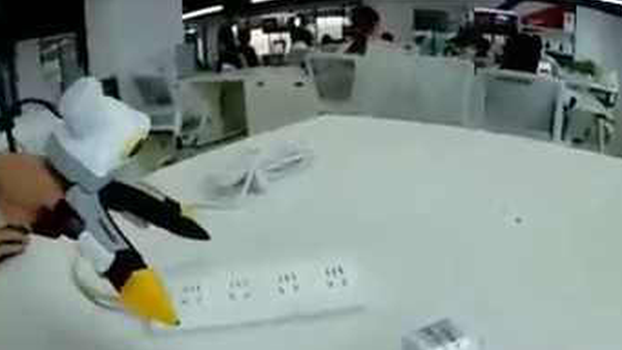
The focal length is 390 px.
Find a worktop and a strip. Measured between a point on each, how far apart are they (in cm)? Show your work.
Worktop: at (621, 283), depth ~ 34.8 cm
Strip: at (265, 292), depth ~ 34.2 cm
Offset across the image ~ 39.6 cm
Depth offset = 34.8 - 34.2 = 0.6 cm
Total distance = sqrt(offset across the image**2 + depth offset**2) = sqrt(39.6**2 + 0.6**2) = 39.6 cm
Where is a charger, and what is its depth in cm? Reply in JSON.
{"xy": [440, 347], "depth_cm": 25.3}
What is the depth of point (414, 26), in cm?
479.7
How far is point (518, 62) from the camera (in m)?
1.838
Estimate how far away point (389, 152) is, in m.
0.828
